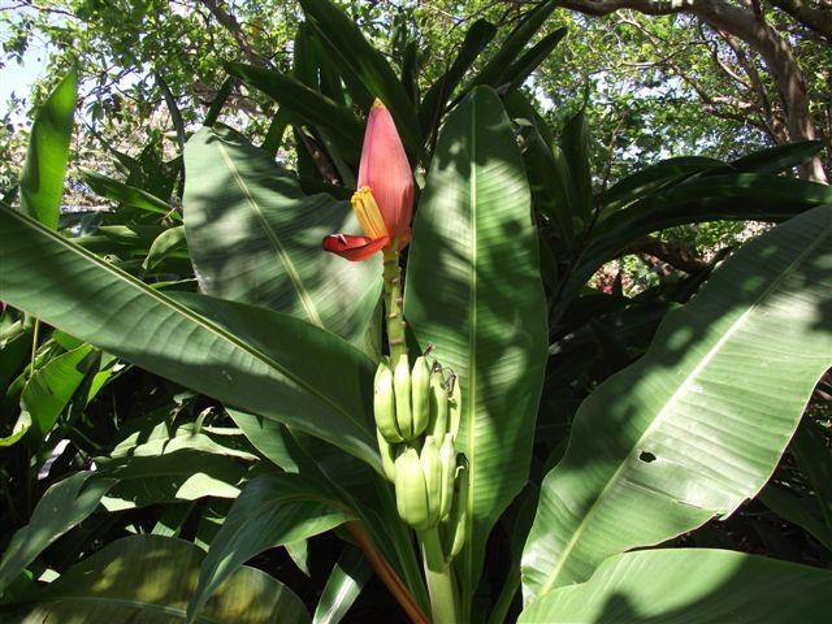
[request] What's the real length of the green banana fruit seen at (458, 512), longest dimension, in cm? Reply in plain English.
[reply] Physically, the green banana fruit seen at (458, 512) is about 9.6 cm in length.
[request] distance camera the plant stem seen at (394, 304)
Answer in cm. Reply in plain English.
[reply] From where the picture was taken, the plant stem seen at (394, 304) is about 100.4 cm away.
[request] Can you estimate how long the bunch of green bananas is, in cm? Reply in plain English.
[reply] The physical length of the bunch of green bananas comes to roughly 17.6 cm.
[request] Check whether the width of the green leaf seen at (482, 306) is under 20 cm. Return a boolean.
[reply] true
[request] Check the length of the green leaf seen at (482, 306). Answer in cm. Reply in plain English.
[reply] The longest visible dimension of the green leaf seen at (482, 306) is 49.0 cm.
